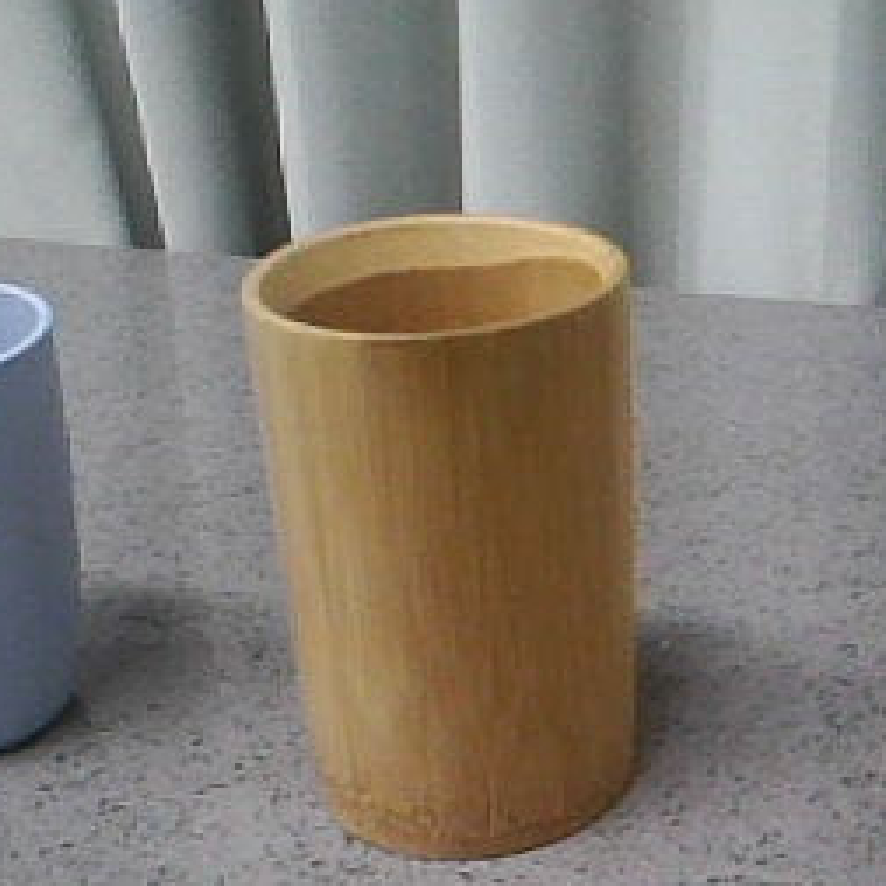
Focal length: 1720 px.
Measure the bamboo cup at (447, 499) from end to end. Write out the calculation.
Real size ≈ 14.7 cm
Edge pixels: (430, 220), (470, 856)
Size in the image = sqrt((470 - 430)^2 + (856 - 220)^2) = 637 px
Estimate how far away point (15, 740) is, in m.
0.439
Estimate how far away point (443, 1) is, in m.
0.754
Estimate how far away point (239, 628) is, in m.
0.492
